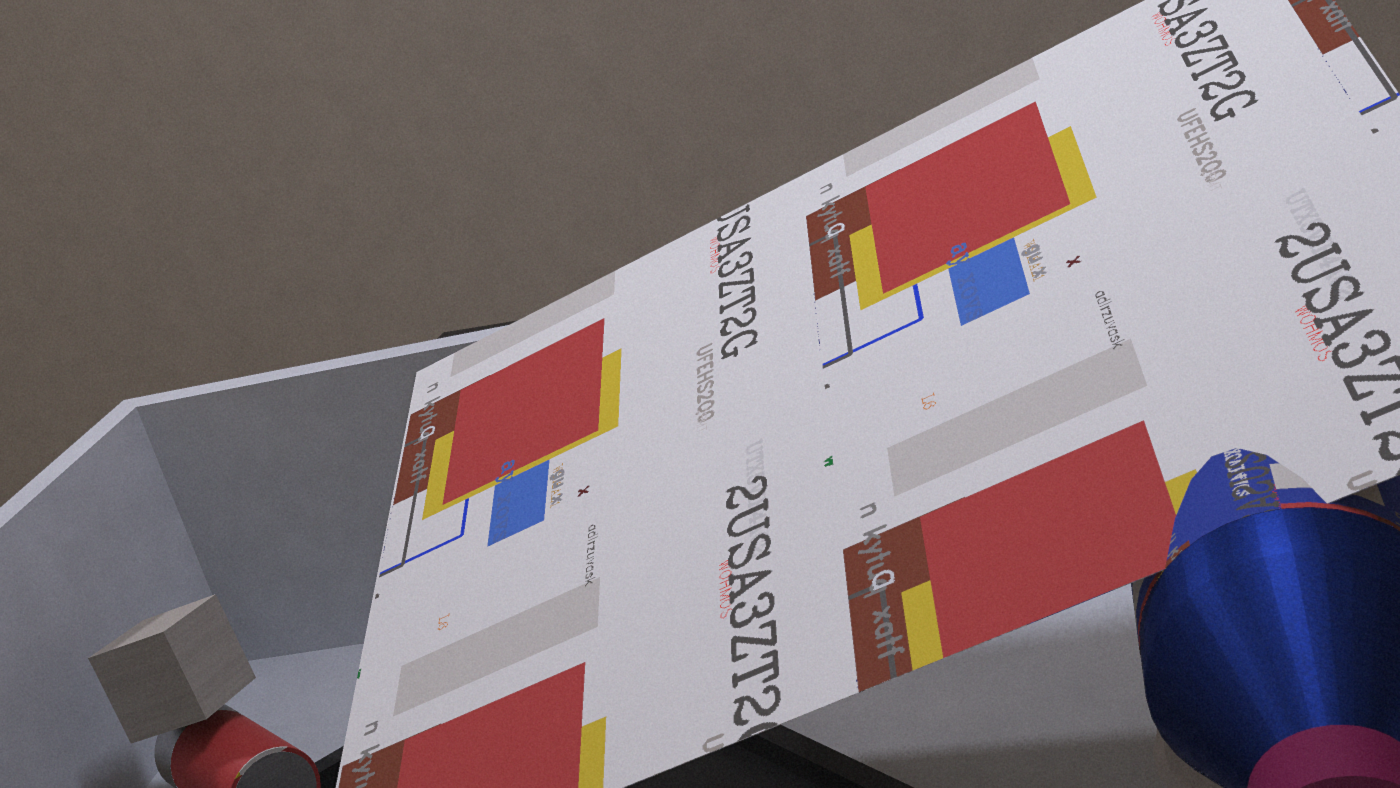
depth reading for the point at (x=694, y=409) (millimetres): 472
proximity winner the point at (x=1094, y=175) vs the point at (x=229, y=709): point at (x=1094, y=175)
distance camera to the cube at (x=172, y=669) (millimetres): 578
